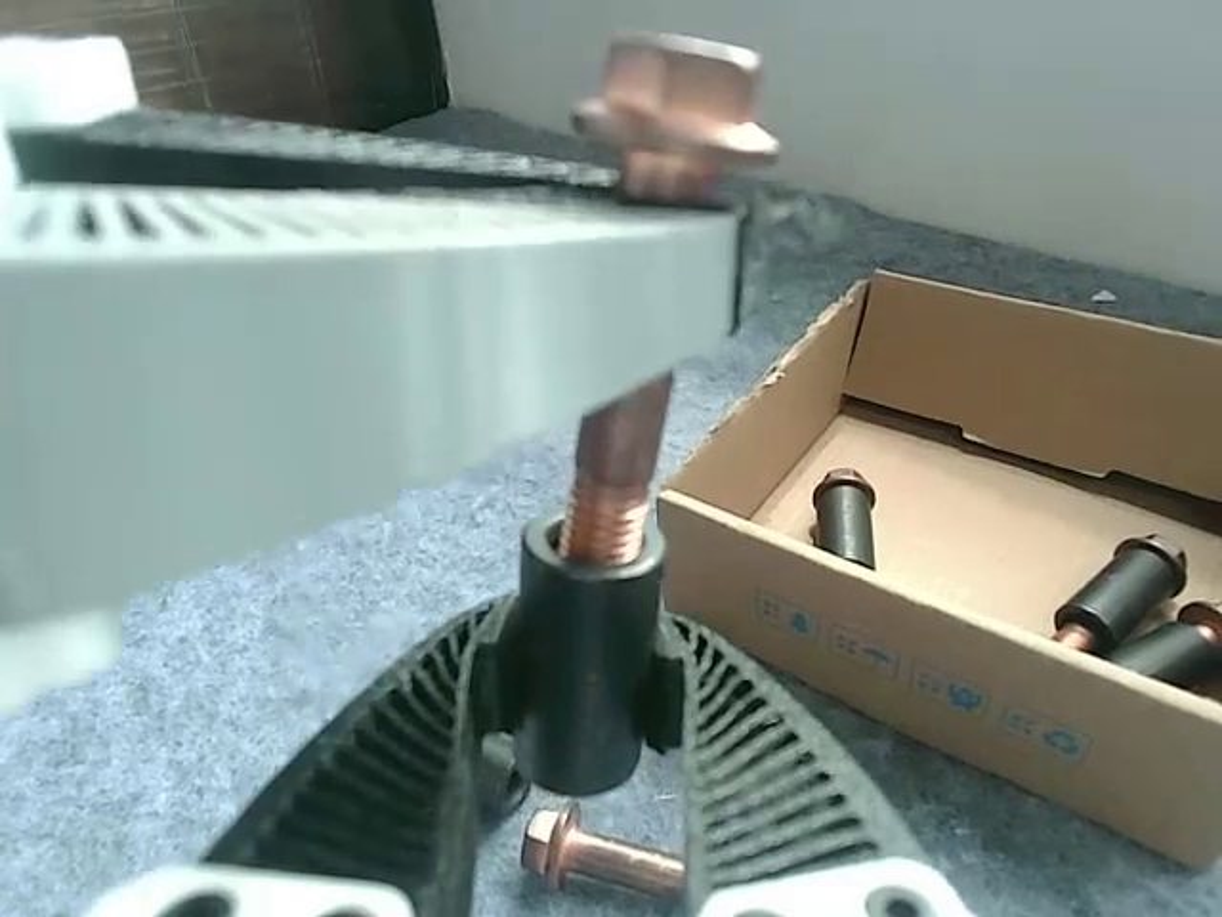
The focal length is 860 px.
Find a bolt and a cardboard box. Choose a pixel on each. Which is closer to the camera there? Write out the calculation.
Bolt: at (558, 851), depth ~ 20.1 cm
Cardboard box: at (1024, 434), depth ~ 31.3 cm
Depths: 20.1 < 31.3
Closer: bolt
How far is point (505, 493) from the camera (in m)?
0.33
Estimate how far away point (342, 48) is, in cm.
67.2
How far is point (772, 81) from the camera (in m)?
0.52
